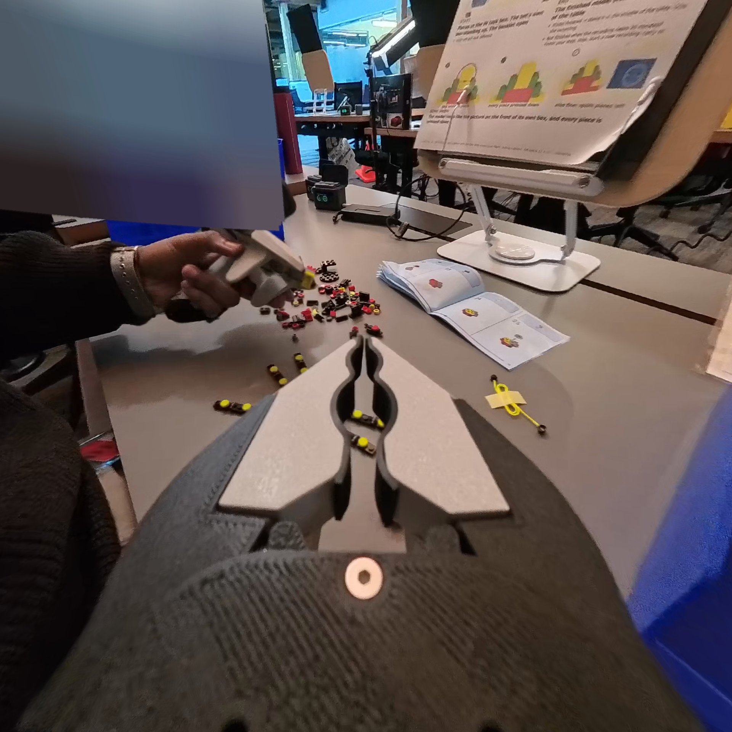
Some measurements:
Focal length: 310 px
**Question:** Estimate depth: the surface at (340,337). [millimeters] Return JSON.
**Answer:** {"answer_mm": 380}

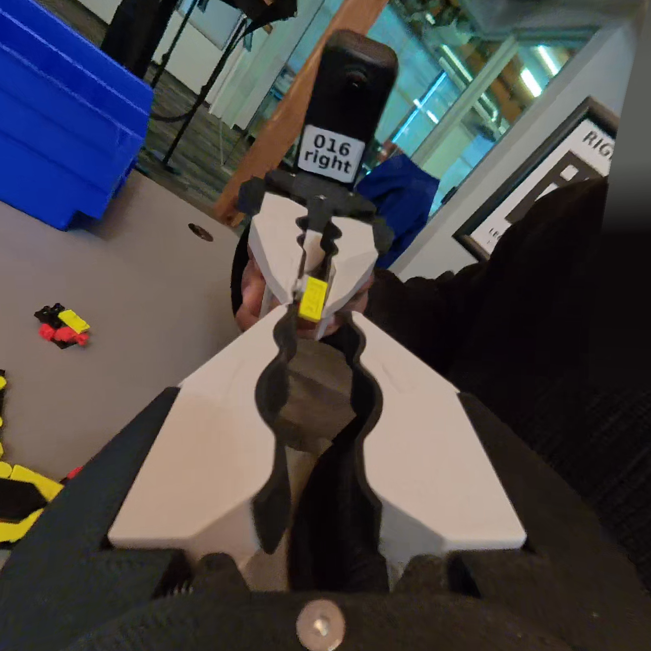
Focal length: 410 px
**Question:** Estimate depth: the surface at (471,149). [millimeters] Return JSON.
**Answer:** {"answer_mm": 4254}

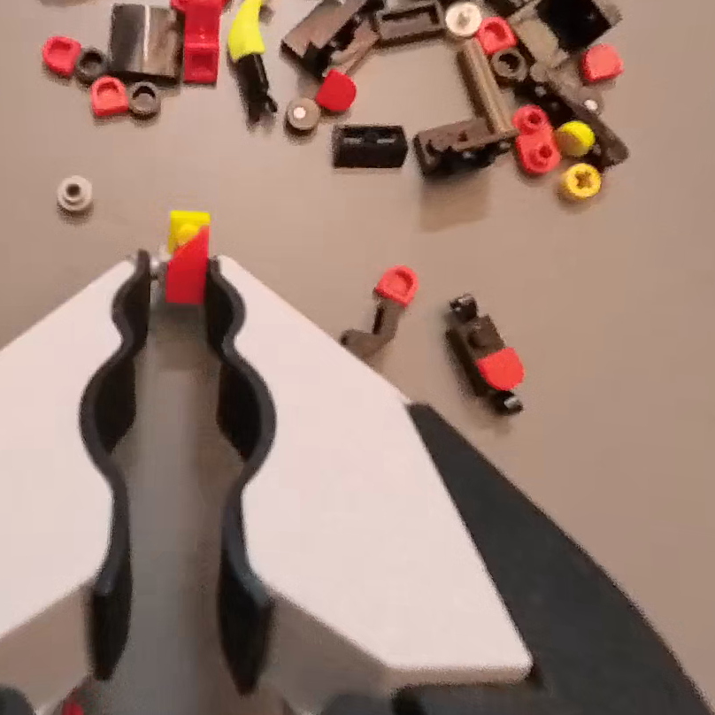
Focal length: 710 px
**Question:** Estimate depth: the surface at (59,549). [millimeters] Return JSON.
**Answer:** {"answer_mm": 69}

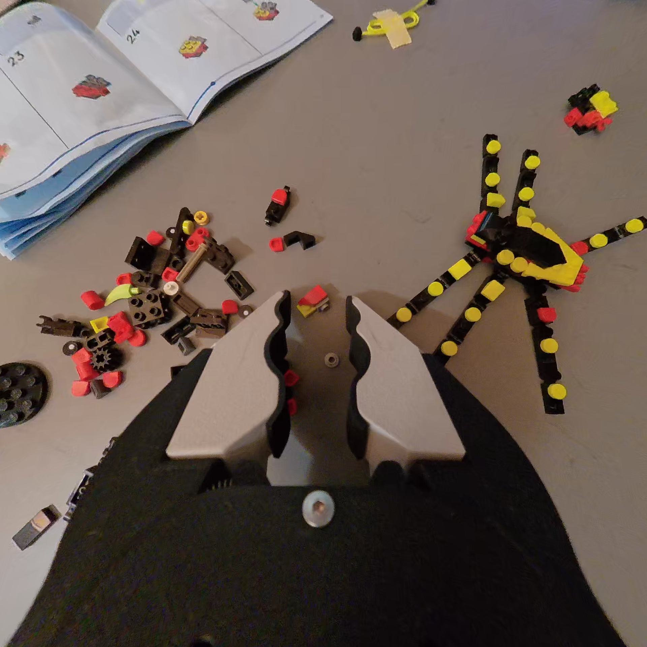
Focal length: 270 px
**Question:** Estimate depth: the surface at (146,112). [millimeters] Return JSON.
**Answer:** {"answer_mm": 163}

